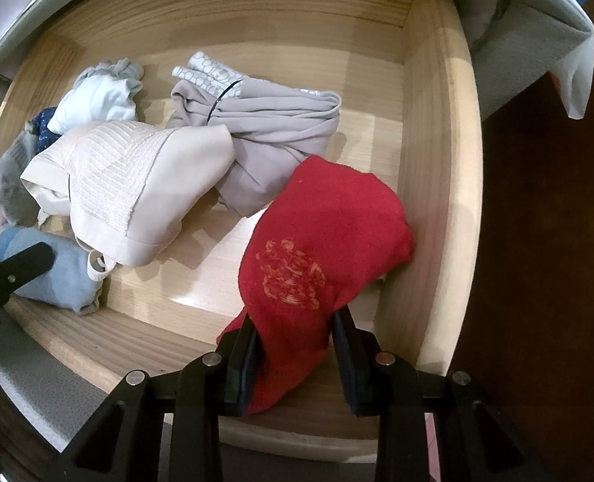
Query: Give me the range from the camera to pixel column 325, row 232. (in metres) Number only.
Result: 0.106
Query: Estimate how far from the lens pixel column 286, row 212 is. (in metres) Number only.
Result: 0.112
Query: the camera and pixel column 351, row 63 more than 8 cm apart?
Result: Yep
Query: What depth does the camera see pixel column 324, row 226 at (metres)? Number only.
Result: 0.107
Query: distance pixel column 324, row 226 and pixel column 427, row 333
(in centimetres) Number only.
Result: 6.1
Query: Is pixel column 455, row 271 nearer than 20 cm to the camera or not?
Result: Yep
